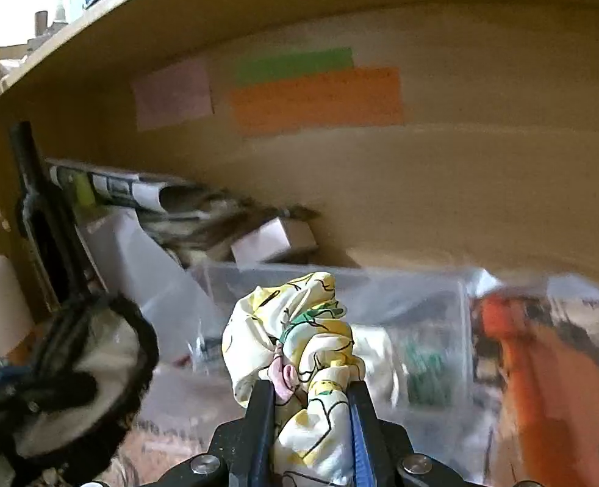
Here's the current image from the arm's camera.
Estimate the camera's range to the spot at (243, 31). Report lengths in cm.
Its depth is about 34.6 cm.

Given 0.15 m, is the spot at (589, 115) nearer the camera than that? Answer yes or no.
No

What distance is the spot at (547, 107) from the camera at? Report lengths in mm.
It's roughly 268 mm from the lens.

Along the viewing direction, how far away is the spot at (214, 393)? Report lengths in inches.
Looks like 7.5 in.

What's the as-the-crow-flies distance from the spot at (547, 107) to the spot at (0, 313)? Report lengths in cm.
Best guess: 57.6 cm.

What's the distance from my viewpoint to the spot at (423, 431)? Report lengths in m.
Roughly 0.153 m.

